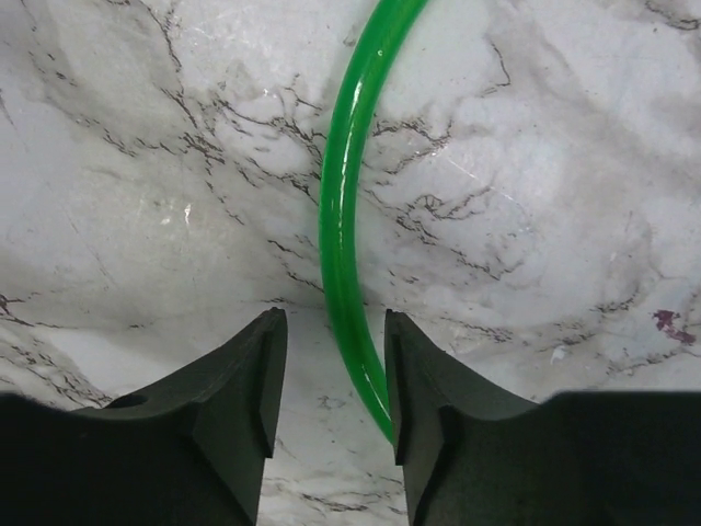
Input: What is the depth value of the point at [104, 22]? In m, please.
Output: 0.128 meters
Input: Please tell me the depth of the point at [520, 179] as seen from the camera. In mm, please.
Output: 154 millimeters
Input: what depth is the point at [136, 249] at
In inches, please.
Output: 5.9 inches
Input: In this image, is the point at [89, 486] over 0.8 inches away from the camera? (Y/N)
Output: Y
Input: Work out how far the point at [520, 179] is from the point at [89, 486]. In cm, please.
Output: 15.1 centimeters
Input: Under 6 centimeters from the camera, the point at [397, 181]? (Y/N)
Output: N
